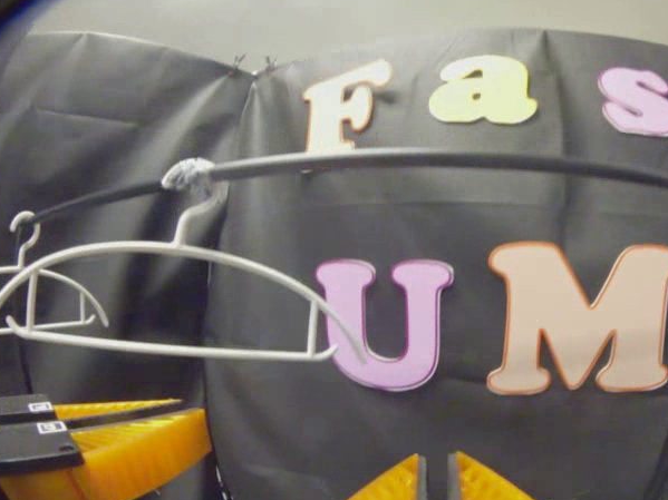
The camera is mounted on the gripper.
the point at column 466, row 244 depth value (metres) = 0.64
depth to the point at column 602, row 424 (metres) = 0.43
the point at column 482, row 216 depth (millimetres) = 630
